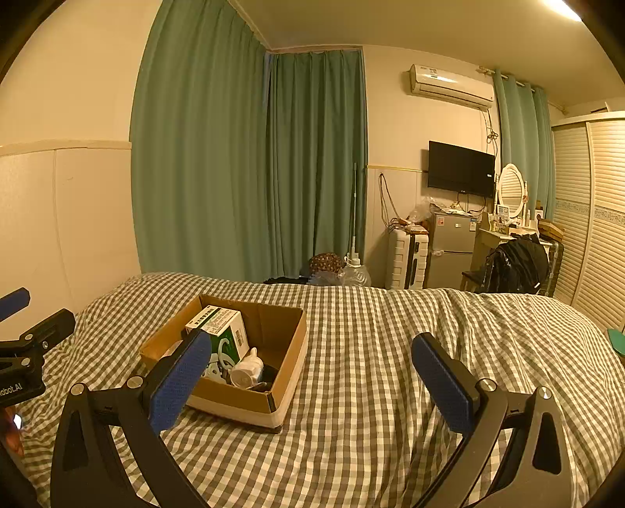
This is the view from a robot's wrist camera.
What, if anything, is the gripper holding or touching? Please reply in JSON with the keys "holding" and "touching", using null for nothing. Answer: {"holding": null, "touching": null}
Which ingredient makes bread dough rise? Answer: Yeast
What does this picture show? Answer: It shows a bedroom seen from just above the bed, with open gripper jaws in the foreground and a box of small items resting on the covers.
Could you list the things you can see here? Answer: There is a checked bedspread, an open box with a few items in it, long curtains, a wall-mounted screen, an air conditioner, a suitcase, a small fridge, an oval mirror and a slatted wardrobe.
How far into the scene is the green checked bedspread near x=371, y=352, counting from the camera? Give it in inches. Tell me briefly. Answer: About 16.6 in.
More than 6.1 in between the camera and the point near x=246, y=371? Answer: yes
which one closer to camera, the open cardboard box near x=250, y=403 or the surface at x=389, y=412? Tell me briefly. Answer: Looks like the open cardboard box near x=250, y=403.
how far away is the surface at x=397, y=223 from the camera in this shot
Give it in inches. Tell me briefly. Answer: Somewhere near 78.6 in.
